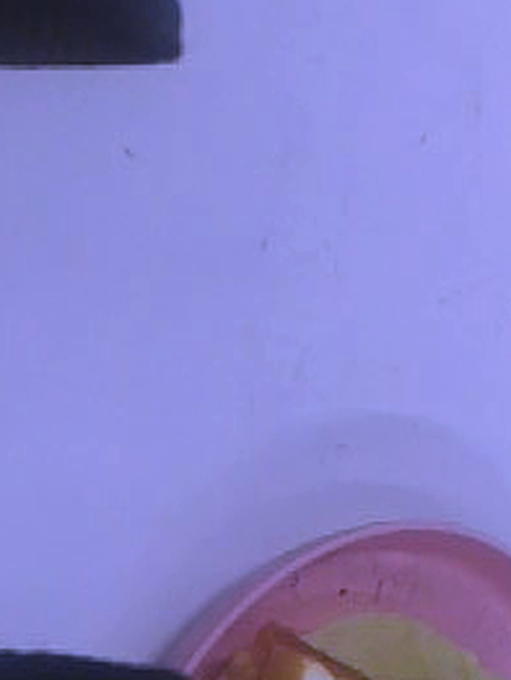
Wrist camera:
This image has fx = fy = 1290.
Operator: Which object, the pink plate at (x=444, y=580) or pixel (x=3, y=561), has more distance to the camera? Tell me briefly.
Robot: the pink plate at (x=444, y=580)
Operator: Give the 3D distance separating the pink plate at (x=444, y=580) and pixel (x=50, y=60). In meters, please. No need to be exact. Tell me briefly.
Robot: My estimate is 0.37 m.
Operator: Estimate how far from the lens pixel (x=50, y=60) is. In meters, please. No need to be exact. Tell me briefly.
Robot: Around 0.12 m.
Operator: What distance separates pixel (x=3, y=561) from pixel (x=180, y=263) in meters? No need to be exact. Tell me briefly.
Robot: That's roughly 0.11 m.
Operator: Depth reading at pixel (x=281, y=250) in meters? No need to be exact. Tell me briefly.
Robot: That's 0.44 m.
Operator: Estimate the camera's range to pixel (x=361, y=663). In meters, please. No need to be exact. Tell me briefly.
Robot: The depth is 0.43 m.
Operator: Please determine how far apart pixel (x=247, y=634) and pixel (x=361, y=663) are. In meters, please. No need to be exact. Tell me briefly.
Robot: roughly 0.04 m
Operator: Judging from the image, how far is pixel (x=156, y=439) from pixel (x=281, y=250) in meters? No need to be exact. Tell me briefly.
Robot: That's roughly 0.08 m.
